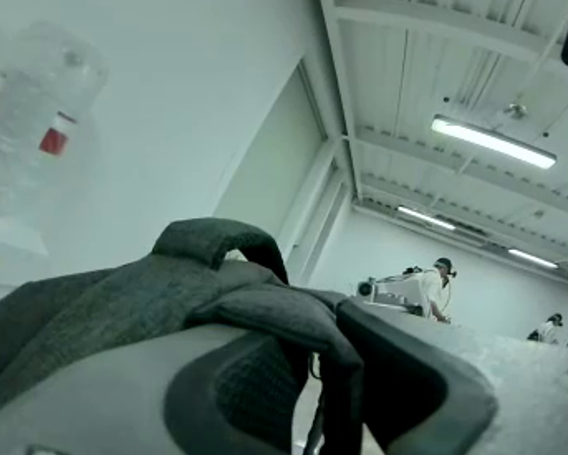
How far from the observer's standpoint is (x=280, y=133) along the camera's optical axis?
7.312 feet

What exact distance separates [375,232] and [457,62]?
11.532 feet

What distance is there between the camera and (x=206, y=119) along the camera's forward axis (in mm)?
1240

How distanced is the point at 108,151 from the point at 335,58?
1.89 metres

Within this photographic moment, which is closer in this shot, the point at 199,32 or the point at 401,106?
the point at 199,32

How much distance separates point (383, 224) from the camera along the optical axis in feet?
14.90

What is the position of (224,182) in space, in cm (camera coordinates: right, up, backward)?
(-38.8, 28.2, -160.1)

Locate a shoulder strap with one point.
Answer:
[336, 450]

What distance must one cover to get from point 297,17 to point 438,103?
1.55 meters

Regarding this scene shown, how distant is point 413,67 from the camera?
66.14 inches

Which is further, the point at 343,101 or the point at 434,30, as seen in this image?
the point at 343,101

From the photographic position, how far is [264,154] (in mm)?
2156

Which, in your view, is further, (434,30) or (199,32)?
(434,30)

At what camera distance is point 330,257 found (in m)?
4.85

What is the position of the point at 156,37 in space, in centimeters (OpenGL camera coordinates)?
(-54.1, 73.1, -79.6)

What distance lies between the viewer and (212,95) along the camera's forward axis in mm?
1192

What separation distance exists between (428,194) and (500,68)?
2883 mm

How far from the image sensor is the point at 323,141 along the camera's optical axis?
3.21 meters
